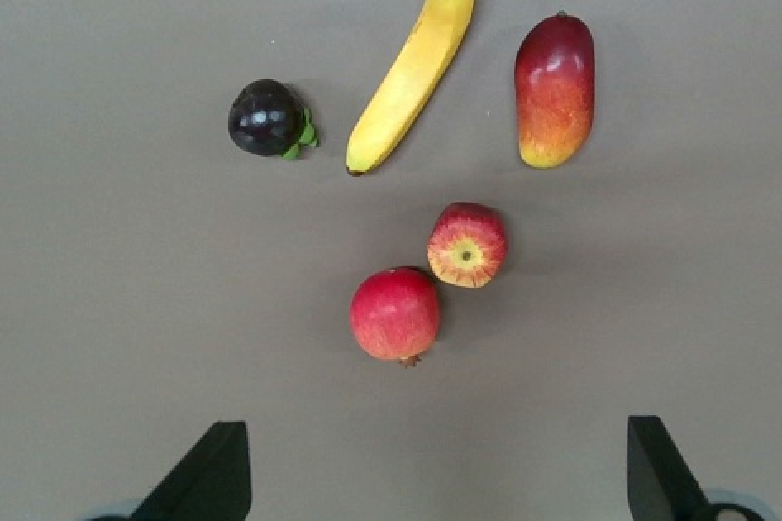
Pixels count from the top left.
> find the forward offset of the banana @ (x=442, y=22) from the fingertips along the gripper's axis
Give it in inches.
14 inches.
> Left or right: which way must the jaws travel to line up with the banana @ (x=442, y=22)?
Left.
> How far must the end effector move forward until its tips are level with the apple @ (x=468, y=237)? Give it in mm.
352 millimeters.
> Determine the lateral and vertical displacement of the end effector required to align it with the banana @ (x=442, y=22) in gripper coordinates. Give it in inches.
Left by 1 inch, up by 6 inches.
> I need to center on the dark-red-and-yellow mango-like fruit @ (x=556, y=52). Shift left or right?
Right.
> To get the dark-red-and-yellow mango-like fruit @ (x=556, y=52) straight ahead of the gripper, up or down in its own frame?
Up.
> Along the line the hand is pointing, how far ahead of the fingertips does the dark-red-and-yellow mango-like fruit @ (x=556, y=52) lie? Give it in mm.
330 millimeters.
